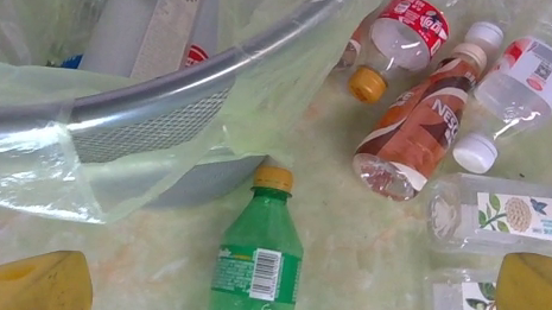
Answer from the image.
Along the gripper's pointing direction, the bin at pixel x=157, y=92 lies ahead of the fingertips by 3.1 cm.
The lateral shift required before the jaws line up with the bin at pixel x=157, y=92 is 3.4 cm to the left.
